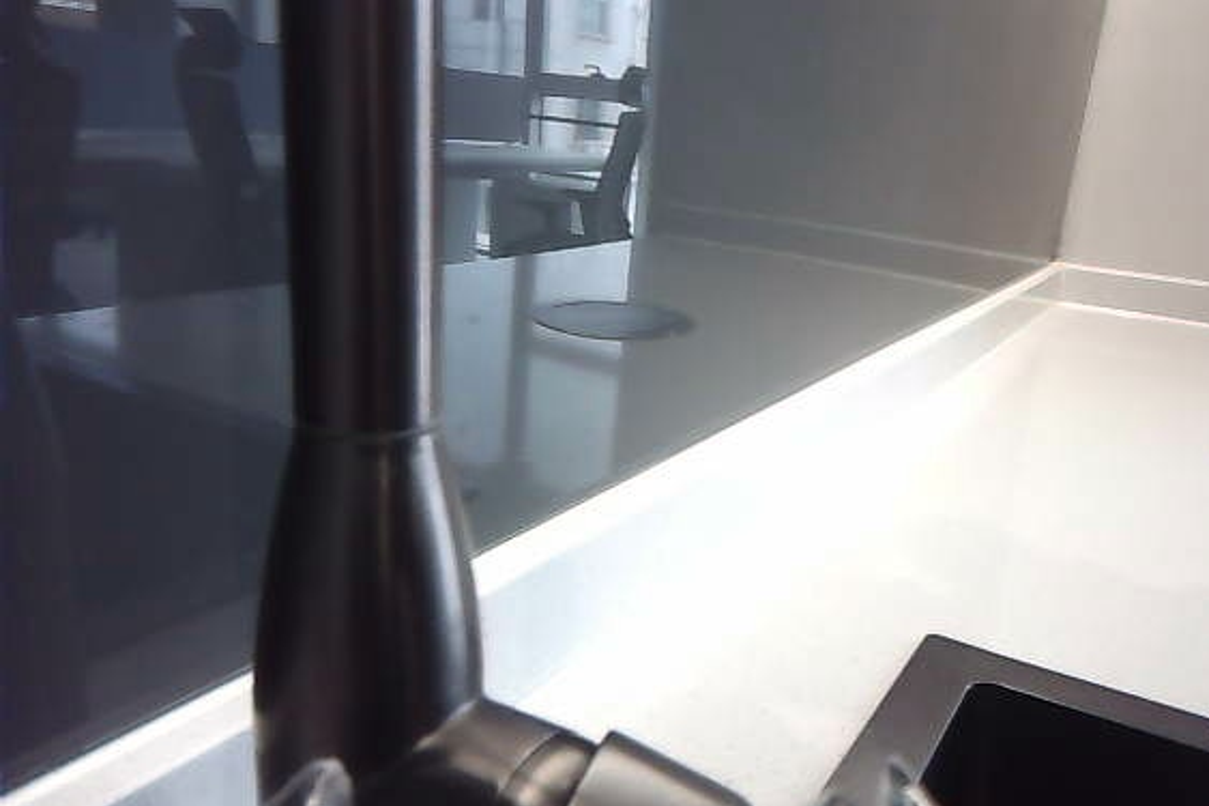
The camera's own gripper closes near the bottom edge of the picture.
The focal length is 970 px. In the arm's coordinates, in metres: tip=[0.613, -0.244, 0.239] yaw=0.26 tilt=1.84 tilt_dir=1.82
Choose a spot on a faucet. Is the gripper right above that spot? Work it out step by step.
Faucet: at (363, 433)
Where the gripper would land: below the picture
Gap right in the picture ≈ -0.046 m
Gap up in the picture ≈ 0.071 m
Picture right, in the arm's axes = (cos(yaw), sin(yaw)) = (cos(0.26), sin(0.26)) = (0.966, 0.257)
Picture up, in the arm's axes = (-sin(yaw), cos(yaw)) = (-0.257, 0.966)
Move = gap right × picture right + gap up × picture up = -0.046 × (0.966, 0.257) + 0.071 × (-0.257, 0.966) = (-0.063, 0.057) m
New position = tip + move = (0.613, -0.244) + (-0.063, 0.057) = (0.550, -0.187) m
Length of the move = √((-0.063)² + 0.057²) = 0.085 m
Lined up (within 0.02 m)? 0.085 ≥ 0.02, so no
